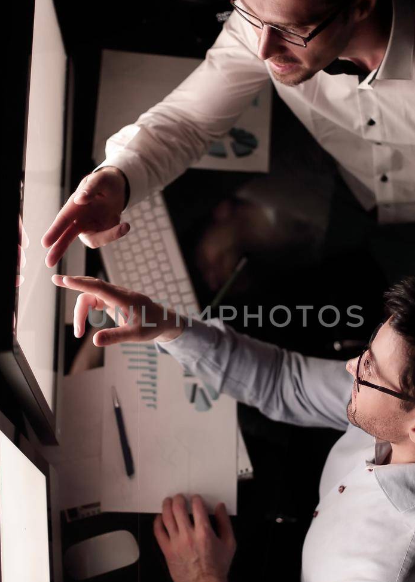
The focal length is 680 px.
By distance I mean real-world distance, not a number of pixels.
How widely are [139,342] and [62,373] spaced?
0.16 metres

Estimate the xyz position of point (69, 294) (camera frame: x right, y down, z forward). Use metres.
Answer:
(-0.26, 0.01, 1.27)

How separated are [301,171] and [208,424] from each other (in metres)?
0.58

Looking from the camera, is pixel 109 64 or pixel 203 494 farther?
pixel 109 64

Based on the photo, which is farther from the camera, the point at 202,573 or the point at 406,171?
the point at 406,171

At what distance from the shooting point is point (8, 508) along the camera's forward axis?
873 mm

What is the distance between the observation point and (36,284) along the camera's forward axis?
0.96 metres

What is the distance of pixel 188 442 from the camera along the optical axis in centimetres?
123

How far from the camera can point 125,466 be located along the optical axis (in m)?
1.20

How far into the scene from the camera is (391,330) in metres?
0.96

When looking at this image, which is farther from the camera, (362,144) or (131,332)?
(362,144)

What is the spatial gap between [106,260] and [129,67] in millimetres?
436

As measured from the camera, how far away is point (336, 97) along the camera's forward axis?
4.15ft

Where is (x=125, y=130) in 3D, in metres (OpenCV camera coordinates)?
(-0.15, -0.29, 1.24)

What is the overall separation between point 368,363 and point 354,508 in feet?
0.81

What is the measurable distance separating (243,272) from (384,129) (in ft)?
1.26

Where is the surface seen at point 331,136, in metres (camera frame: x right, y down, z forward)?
(0.25, -0.31, 1.39)

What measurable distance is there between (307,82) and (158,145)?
304mm

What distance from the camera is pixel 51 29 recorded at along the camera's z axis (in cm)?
118

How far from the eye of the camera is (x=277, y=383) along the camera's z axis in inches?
48.6

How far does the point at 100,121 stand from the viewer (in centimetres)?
141
